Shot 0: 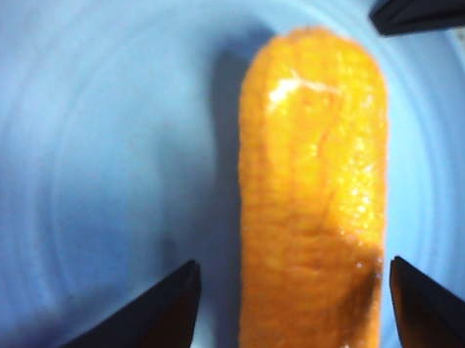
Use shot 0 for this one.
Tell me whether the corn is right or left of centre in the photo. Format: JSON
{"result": "right"}
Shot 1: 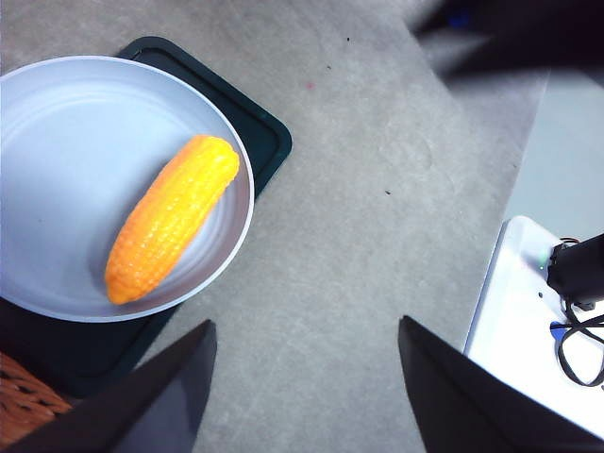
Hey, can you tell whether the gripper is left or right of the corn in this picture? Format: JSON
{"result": "right"}
